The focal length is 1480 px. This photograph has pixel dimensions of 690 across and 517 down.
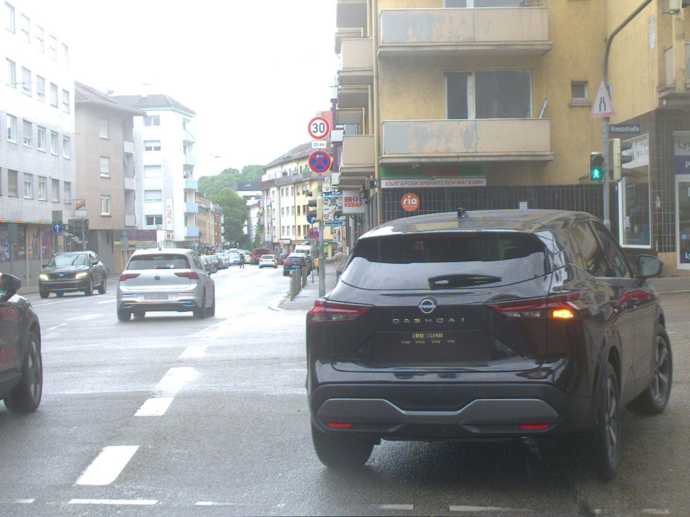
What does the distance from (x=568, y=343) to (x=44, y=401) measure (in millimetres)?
5783

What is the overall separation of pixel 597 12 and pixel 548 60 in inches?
71.5

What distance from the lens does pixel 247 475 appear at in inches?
347

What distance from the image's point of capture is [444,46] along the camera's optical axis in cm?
3809

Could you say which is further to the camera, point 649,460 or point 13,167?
point 13,167

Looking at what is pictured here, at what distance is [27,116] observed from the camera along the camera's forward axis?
7656cm

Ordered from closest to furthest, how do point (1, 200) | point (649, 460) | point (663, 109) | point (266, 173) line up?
point (649, 460), point (663, 109), point (266, 173), point (1, 200)

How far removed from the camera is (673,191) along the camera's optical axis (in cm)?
3354

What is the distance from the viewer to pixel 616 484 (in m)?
8.24

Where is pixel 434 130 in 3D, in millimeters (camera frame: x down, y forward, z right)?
(-3284, 38181, 2323)

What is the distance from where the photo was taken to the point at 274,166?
37.6m

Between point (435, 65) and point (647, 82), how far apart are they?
19.7ft

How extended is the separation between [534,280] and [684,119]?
86.9 feet

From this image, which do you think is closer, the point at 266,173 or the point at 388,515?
the point at 388,515

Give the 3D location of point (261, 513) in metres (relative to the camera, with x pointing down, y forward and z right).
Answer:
(1.40, 8.17, -0.46)

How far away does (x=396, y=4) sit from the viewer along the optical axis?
1548 inches

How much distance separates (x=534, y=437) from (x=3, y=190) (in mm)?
64878

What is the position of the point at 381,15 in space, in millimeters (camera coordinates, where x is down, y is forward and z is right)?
(-7557, 46227, 1152)

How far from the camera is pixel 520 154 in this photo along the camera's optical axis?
38.2 m

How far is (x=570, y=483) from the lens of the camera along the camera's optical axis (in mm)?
7940

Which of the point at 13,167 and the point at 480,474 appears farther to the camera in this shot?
the point at 13,167

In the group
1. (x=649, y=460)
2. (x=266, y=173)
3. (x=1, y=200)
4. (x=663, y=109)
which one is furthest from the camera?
(x=1, y=200)

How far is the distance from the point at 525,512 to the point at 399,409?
878 mm
